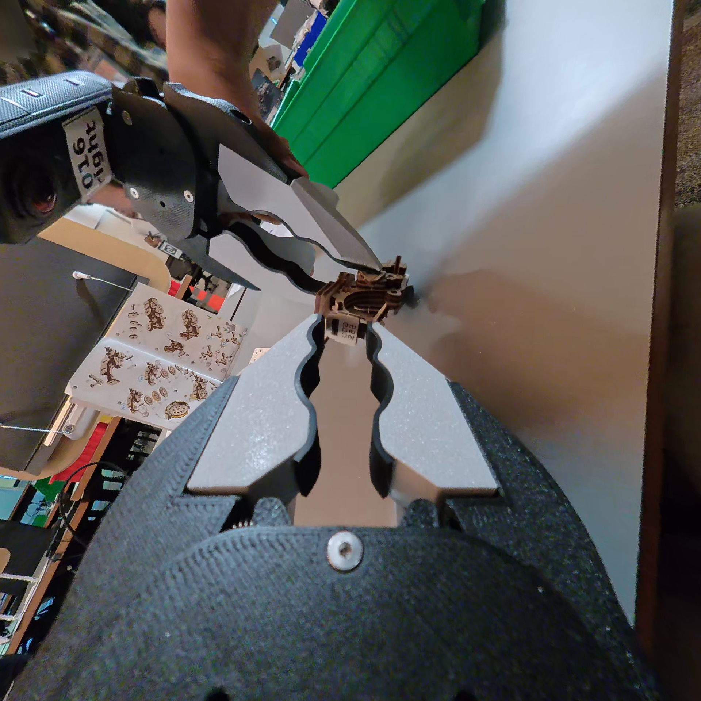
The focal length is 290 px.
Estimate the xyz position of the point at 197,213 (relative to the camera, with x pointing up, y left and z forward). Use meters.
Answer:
(0.082, 0.091, 0.175)

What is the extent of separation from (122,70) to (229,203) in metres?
0.99

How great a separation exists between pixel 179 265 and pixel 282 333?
3611mm

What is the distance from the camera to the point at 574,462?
100 millimetres

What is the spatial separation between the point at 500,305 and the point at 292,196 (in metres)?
0.12

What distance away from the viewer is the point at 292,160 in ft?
0.57

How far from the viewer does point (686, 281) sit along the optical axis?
100mm

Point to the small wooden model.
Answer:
[362,298]

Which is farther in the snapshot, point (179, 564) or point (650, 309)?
point (650, 309)

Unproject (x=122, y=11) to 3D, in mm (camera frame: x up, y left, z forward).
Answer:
(1149, 773, 997)

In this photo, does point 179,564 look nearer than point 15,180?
Yes

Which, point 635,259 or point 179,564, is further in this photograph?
point 635,259

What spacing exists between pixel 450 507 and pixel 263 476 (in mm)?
41

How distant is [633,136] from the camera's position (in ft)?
0.43

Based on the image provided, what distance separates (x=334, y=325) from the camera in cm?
14.6

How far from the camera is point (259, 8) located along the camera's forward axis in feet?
0.60

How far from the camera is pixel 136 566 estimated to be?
51mm

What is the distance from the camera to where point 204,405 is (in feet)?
0.28
